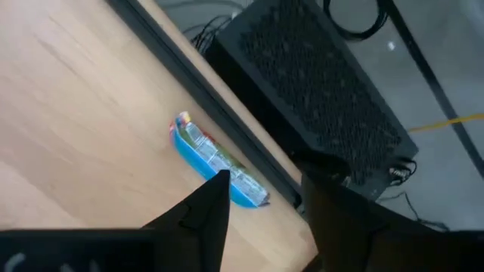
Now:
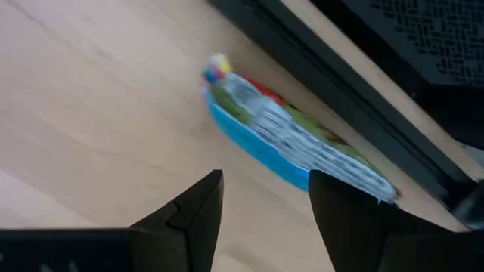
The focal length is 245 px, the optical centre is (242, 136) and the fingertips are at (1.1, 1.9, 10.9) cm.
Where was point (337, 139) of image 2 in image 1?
[240, 164]
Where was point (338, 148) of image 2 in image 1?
[240, 169]
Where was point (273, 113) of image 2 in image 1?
[208, 146]
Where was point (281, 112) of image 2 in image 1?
[212, 146]
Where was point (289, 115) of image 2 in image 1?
[216, 148]
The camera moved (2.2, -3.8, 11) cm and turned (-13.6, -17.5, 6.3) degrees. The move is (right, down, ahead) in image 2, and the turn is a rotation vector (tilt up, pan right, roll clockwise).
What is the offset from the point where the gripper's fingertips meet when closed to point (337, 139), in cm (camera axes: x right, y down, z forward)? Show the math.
Same point in image 1: (240, 164)
Lens distortion: small
Without the rotation = (240, 164) rotated by (13.6, 17.5, -6.3) degrees = (317, 101)
Disparity in y = 101 - 139 = -38 px
Pixels from centre = 101 - 136 = -35 px
Depth = (focal length × move down - pixels from centre × move ahead) / disparity = (245 × (-3.8) - (-35) × 11) / (-38) = (-931 - (-385)) / (-38) = -546 / (-38) = 14.4 cm
Right of the camera = (x - centre x) × depth / focal length = (337 - 242) × 14.4 / 245 = 5.6 cm
Down from the camera = (y - centre y) × depth / focal length = (139 - 136) × 14.4 / 245 = 0.2 cm
From the fingertips = (right, down, depth) - fingertips = (5.6, 0.2, 14.4) - (1.1, 1.9, 10.9) = (4.5, -1.7, 3.5) cm
Would the fingertips close on that exact spot? no
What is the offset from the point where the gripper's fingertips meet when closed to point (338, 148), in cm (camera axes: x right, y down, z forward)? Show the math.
Same point in image 1: (240, 169)
Lens distortion: small
Without the rotation = (240, 169) rotated by (13.6, 17.5, -6.3) degrees = (318, 106)
Disparity in y = 106 - 148 = -42 px
Pixels from centre = 106 - 136 = -30 px
Depth = (focal length × move down - pixels from centre × move ahead) / disparity = (245 × (-3.8) - (-30) × 11) / (-42) = (-931 - (-330)) / (-42) = -601 / (-42) = 14.3 cm
Right of the camera = (x - centre x) × depth / focal length = (338 - 242) × 14.3 / 245 = 5.6 cm
Down from the camera = (y - centre y) × depth / focal length = (148 - 136) × 14.3 / 245 = 0.7 cm
From the fingertips = (right, down, depth) - fingertips = (5.6, 0.7, 14.3) - (1.1, 1.9, 10.9) = (4.5, -1.2, 3.4) cm
Would the fingertips close on that exact spot? no
